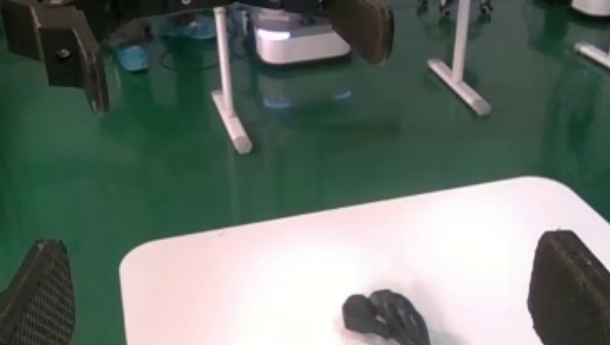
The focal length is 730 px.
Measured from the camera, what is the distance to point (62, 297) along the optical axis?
0.137 m

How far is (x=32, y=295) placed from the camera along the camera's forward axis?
12.1cm

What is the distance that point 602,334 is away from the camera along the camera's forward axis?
0.125m

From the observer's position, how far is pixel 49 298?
0.425 ft
